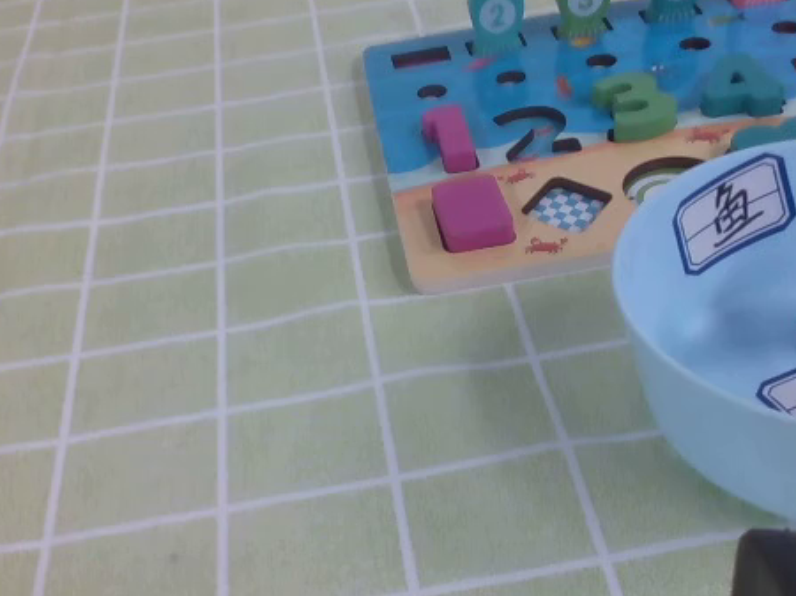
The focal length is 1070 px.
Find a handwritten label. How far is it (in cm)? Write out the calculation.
Pixel: (743, 206)
Edges: (678, 241), (787, 182)
Size in pixels = sqrt((787 - 678)^2 + (241 - 182)^2) = 124 px
True size ≈ 3.6 cm
Depth = focal length * true size / size in pixels = 1070 * 3.6 / 124 = 31.1 cm
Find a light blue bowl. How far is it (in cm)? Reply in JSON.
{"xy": [717, 333], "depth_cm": 31.6}
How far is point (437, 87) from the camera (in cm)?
44.7
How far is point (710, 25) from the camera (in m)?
0.456
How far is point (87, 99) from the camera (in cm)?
48.8
